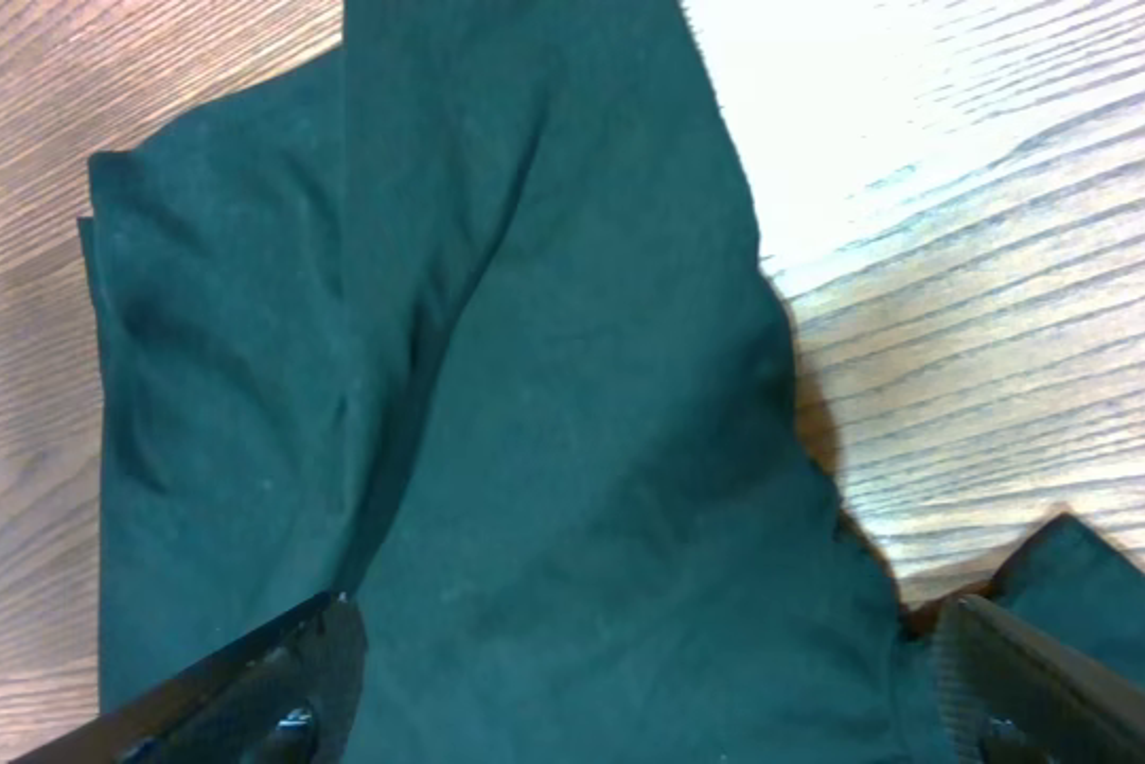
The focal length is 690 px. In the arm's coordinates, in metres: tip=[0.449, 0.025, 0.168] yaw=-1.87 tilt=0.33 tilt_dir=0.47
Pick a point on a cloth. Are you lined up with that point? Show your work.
Cloth: pixel (448, 359)
Going straight down, the gripper lands at: (754, 386)
Error right in the picture ≈ -0.129 m
Error up in the picture ≈ 0.004 m
Picture right, in the arm's axes = (cos(yaw), sin(yaw)) = (cos(-1.87), sin(-1.87)) = (-0.295, -0.956)
Picture up, in the arm's axes = (-sin(yaw), cos(yaw)) = (0.956, -0.295)
Move = error right × picture right + error up × picture up = -0.129 × (-0.295, -0.956) + 0.004 × (0.956, -0.295) = (0.042, 0.122) m
New position = tip + move = (0.449, 0.025) + (0.042, 0.122) = (0.491, 0.147) m
Length of the move = √(0.042² + 0.122²) = 0.129 m
Lined up (within 0.02 m)? 0.129 ≥ 0.02, so no
